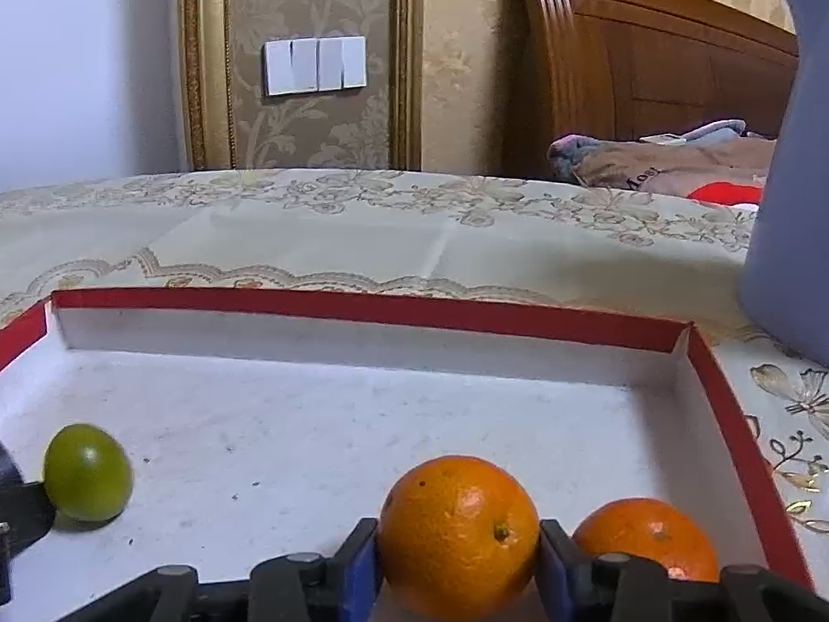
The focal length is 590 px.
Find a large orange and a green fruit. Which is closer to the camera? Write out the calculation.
Large orange: at (459, 530), depth ≈ 11.9 cm
Green fruit: at (85, 462), depth ≈ 15.8 cm
Comparison: 11.9 < 15.8
Answer: large orange
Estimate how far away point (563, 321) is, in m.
0.24
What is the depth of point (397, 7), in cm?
84.5
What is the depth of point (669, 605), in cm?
7.7
